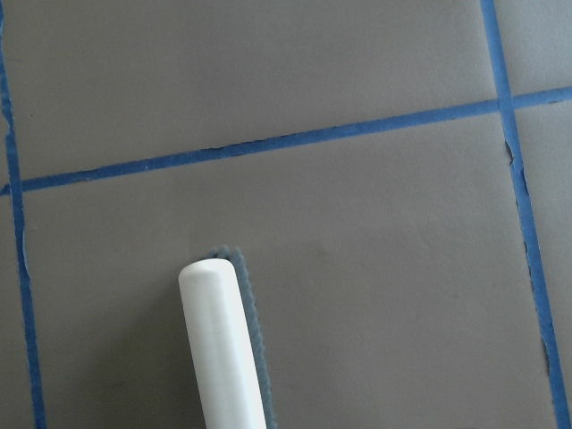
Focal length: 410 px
Query: does the point at <84, 192> exceed 25 inches in distance from the camera
True or false?
Result: false
Query: Estimate depth: the point at <209, 27>. Use inches.
Result: 13 inches
Query: If I drew a straight line from the point at <130, 192> to the point at <334, 248>, how long would it be, in inches?
Result: 7 inches
